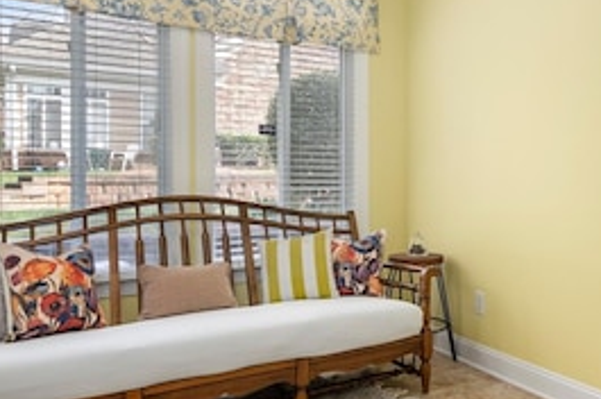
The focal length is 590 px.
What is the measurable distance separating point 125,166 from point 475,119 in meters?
1.93

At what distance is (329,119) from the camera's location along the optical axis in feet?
12.8

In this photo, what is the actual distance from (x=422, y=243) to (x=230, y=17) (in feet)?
5.99

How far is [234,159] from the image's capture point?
3.66 metres

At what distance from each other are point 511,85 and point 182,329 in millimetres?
2017

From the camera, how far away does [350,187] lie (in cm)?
394

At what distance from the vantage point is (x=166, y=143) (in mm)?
3533

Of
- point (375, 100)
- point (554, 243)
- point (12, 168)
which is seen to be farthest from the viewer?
point (375, 100)

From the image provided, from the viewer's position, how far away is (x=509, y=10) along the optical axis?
3025mm

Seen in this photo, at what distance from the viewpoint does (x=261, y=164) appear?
3.73 m

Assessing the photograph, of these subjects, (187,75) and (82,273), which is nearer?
(82,273)

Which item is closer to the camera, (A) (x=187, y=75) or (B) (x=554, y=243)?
(B) (x=554, y=243)

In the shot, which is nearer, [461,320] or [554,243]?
[554,243]

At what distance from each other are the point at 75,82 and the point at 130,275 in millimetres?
1019

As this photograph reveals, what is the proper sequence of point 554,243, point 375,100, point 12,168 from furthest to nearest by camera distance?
1. point 375,100
2. point 12,168
3. point 554,243

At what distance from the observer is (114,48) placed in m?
3.45

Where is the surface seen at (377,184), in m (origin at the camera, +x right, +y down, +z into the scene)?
(0.55, -0.10, 3.96)

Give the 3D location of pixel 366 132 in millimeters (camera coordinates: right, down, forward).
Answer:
(465, -448, 3922)

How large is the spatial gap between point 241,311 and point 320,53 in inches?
71.1

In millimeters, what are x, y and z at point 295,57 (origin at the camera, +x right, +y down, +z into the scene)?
(12, -893, 3808)

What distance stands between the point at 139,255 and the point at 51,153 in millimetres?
702

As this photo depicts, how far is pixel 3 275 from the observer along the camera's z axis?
2.76m

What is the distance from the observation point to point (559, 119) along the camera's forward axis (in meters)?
2.70
